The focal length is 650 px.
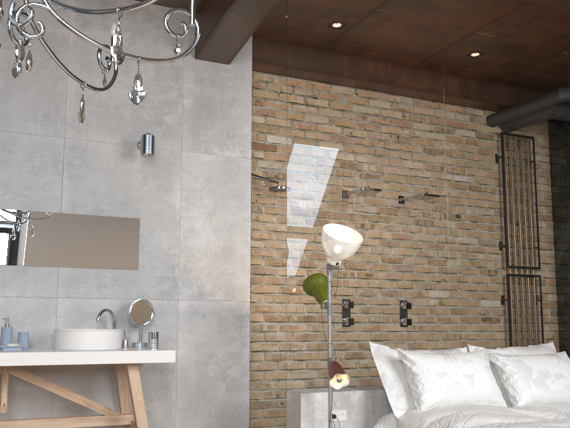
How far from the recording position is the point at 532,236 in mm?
5548

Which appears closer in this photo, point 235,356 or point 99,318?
point 99,318

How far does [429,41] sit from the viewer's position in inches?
211

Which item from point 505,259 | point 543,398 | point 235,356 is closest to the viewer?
point 543,398

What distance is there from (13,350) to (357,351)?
2314 mm

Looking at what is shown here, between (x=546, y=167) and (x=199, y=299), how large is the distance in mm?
3186

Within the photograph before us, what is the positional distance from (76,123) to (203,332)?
178 cm

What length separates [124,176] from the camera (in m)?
4.72

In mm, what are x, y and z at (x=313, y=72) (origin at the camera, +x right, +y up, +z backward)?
(207, 1036, -4816)

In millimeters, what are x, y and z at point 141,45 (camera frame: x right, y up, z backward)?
(-1085, 1278, -4921)

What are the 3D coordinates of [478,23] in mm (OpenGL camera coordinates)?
(1568, 1547, -5422)

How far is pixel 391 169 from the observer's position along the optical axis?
5003mm

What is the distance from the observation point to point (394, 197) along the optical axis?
498 cm

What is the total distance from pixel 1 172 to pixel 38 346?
1.20m

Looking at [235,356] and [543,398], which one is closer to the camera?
[543,398]

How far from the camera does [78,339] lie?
157 inches

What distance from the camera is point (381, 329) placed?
4765mm

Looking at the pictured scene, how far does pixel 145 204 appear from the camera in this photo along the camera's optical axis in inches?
187

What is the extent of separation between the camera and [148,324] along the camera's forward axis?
4638mm

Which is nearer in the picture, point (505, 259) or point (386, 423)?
point (386, 423)

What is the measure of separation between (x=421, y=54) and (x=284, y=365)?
2792 mm

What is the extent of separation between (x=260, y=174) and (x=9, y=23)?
3.46 m

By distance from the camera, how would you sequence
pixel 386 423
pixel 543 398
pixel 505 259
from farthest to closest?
pixel 505 259, pixel 543 398, pixel 386 423
